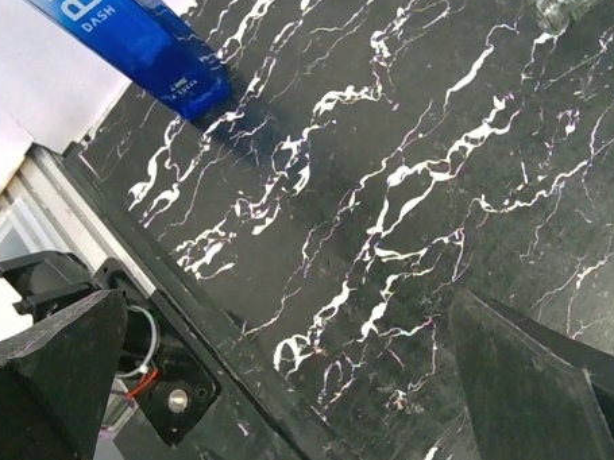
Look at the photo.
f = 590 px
The blue square bottle at pixel [127, 19] lies roughly 0.409 meters from the fingertips.
